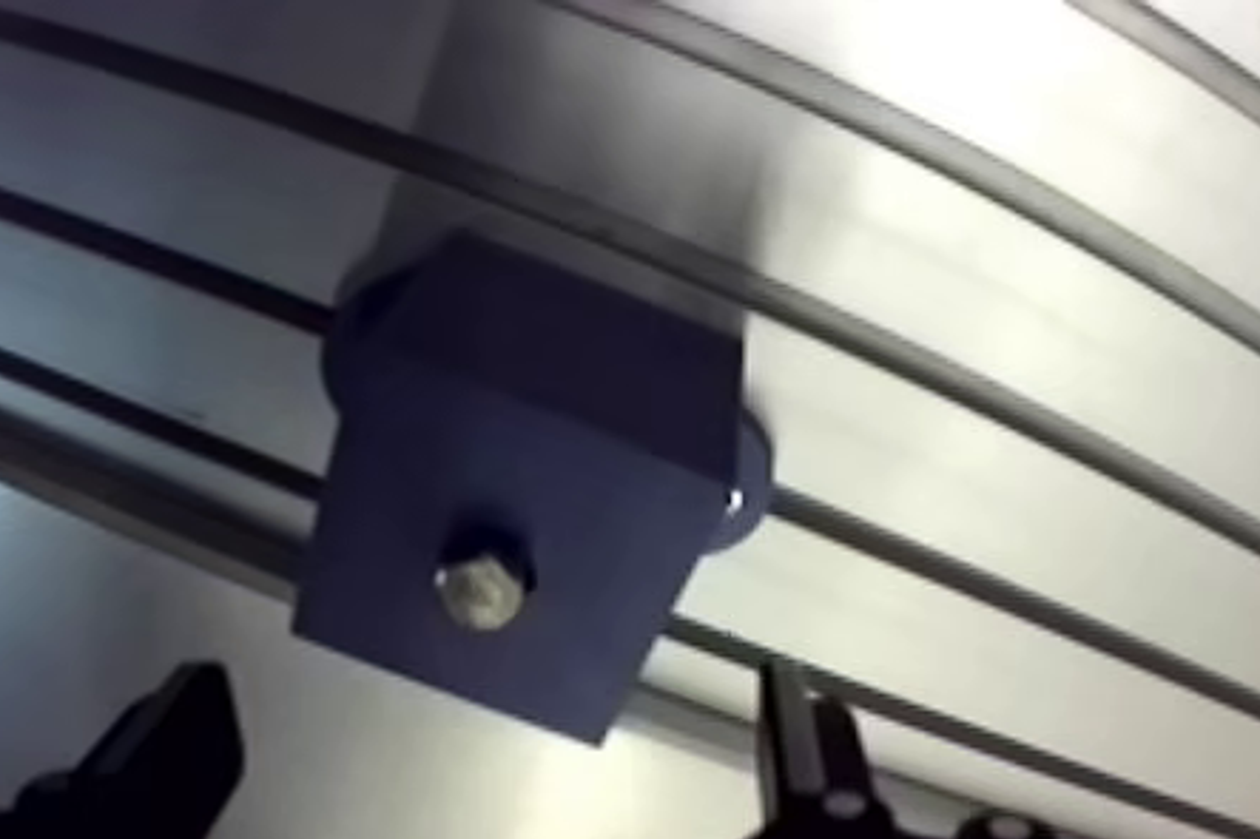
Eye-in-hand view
[request] the dark blue block how wide
[centimetres] A rough figure will do. Digits only.
[reply] 7
[request] How far away does the shiny bolt at column 482, row 587 sit from the point where this was shot in centimetres? A rough figure will do. Digits only.
[reply] 21
[request] Can you tell how far the dark blue block is from the camera in centimetres? A rough figure will do. Digits only.
[reply] 20
